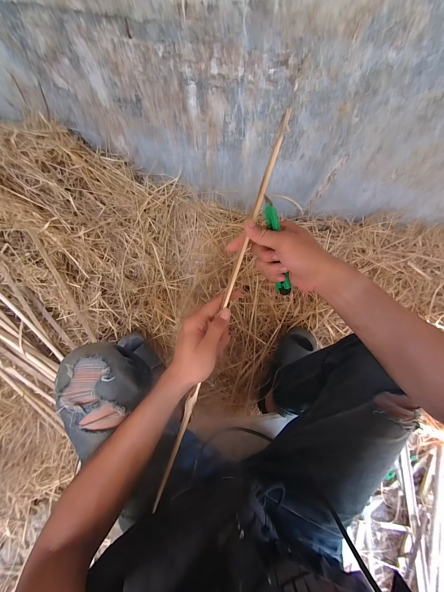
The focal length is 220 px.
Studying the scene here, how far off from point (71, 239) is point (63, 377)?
16.96 inches

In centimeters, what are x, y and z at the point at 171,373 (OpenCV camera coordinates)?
(-7.2, 10.9, 30.8)

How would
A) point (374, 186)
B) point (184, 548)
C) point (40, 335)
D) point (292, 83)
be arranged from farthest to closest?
point (374, 186) > point (40, 335) > point (292, 83) > point (184, 548)

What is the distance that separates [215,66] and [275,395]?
821 mm

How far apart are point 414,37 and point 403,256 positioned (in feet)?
1.85

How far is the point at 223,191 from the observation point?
82.1cm

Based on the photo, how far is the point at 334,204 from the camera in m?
0.76

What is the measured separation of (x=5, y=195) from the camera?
1.681 ft

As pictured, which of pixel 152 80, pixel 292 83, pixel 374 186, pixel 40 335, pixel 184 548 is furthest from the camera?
pixel 374 186

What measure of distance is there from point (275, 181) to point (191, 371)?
2.253 feet

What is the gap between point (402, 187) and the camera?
657 millimetres

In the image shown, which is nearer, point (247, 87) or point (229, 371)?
point (247, 87)

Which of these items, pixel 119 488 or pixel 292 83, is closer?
pixel 119 488

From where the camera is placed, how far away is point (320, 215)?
0.81 m

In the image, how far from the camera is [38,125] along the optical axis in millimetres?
614

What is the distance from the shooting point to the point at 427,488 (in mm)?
725

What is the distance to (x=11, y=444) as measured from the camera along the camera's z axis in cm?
69.1

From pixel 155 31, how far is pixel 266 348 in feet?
2.78

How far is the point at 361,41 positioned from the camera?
394mm

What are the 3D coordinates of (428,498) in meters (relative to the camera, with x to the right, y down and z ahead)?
(0.685, 0.670, 0.721)

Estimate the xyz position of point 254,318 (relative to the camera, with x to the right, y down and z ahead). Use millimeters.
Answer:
(115, 81, 767)

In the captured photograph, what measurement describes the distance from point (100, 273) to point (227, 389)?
1.878 feet

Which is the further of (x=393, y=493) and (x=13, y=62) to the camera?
(x=393, y=493)
